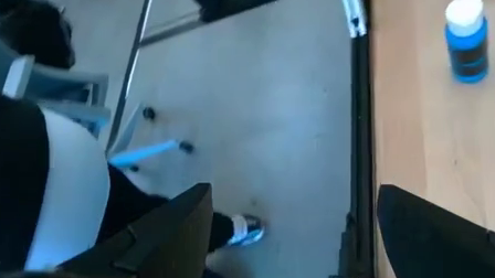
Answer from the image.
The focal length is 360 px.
Query: Determine whether the white cap at pixel [466, 8] lies to the left or right of the gripper fingers in image coordinates.
Result: right
Query: Picture the gripper moving 100 millimetres forward the way it points: would its fingertips end up short of the white cap at pixel [466, 8]?
Result: Yes.
